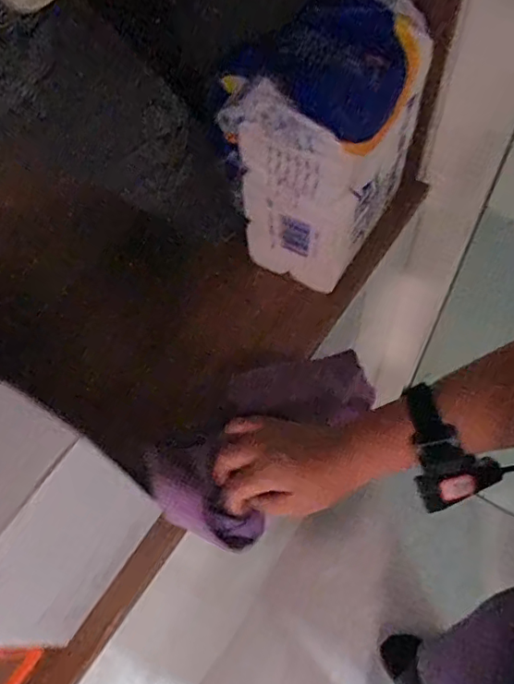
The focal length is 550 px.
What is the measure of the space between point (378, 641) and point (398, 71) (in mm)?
1145

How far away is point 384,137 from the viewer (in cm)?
48.2

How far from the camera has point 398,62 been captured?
1.563 ft

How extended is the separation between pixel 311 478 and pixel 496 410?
0.526 ft

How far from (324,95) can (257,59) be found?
0.212 ft

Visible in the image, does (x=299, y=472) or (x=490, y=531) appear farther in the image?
(x=490, y=531)

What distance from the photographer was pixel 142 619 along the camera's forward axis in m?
1.127

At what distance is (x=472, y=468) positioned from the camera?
45.0cm

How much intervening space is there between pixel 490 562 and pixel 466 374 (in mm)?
989

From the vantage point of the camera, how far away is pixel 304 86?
18.84 inches

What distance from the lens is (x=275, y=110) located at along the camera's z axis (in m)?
0.415

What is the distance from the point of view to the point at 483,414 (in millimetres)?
437

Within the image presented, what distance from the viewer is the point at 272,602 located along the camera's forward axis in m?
1.204

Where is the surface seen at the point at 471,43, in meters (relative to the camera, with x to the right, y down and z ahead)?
(0.199, -0.277, 0.509)

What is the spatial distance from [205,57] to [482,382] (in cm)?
35.2

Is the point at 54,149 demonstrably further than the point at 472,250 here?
No

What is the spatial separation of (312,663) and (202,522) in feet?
2.939

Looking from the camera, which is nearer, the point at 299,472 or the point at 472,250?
the point at 299,472

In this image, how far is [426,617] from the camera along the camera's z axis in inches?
47.68

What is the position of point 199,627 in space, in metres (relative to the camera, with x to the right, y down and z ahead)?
(-0.123, 0.609, 1.151)

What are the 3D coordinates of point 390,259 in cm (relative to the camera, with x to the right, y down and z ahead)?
(18.6, -11.4, 75.7)

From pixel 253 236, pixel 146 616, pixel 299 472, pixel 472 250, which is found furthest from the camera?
pixel 146 616

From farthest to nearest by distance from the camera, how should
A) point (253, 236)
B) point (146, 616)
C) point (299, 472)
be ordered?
1. point (146, 616)
2. point (253, 236)
3. point (299, 472)
